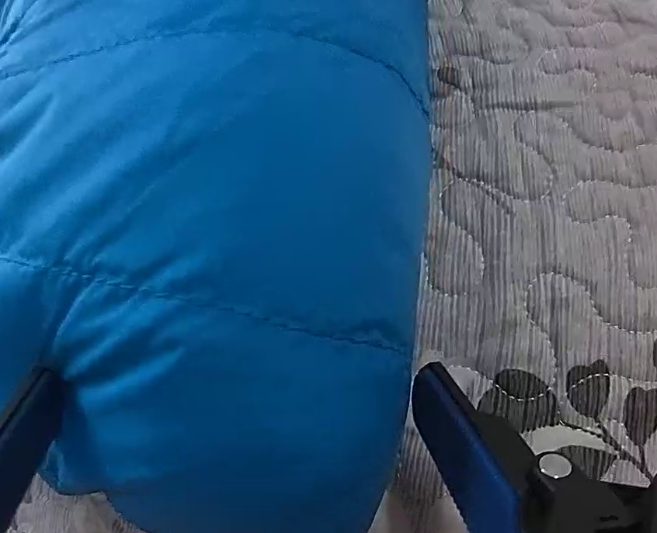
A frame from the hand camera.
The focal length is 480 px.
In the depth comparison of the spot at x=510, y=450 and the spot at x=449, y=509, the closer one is the spot at x=510, y=450.
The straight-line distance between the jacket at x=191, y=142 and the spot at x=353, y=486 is 3.0in.
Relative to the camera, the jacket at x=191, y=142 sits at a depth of 3.6in.
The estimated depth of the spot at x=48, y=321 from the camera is 3.7in.
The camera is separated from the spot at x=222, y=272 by 3.4in.
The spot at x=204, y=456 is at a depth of 3.3in.
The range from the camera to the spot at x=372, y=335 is 3.6in.
